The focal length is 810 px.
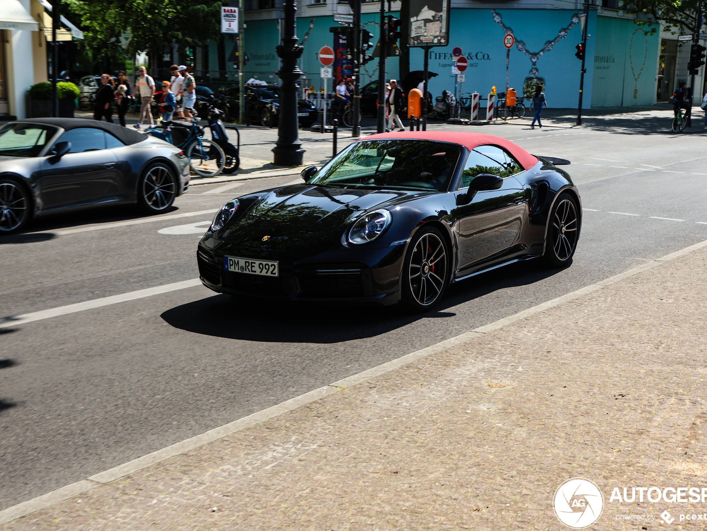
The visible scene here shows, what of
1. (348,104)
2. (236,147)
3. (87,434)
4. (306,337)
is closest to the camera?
(87,434)

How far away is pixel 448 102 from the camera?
112 ft

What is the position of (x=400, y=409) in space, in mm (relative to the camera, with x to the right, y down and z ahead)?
(242, 742, 4183)

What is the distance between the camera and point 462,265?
6.63 m

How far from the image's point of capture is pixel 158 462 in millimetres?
3575

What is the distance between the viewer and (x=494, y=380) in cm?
463

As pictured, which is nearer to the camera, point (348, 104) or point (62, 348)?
point (62, 348)

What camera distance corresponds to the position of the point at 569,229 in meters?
8.04

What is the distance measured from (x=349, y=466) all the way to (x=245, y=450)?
51 cm

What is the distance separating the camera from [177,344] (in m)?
5.45

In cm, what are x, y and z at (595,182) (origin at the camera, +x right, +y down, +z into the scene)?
(447, -153, 1507)

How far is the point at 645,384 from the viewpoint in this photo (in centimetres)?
452

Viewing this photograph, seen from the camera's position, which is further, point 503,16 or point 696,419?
point 503,16

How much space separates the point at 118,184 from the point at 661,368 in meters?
7.69

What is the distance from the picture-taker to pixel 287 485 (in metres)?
3.36

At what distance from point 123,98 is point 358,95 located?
6862 millimetres

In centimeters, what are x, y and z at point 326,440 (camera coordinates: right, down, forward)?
(-13, 82, 381)

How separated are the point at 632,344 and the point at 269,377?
7.79 feet

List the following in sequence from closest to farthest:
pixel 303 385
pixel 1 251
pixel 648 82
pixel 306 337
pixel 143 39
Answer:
1. pixel 303 385
2. pixel 306 337
3. pixel 1 251
4. pixel 143 39
5. pixel 648 82

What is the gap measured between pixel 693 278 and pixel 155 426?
529cm

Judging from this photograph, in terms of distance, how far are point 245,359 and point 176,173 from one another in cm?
670

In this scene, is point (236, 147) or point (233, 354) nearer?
point (233, 354)

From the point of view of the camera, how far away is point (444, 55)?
4369cm
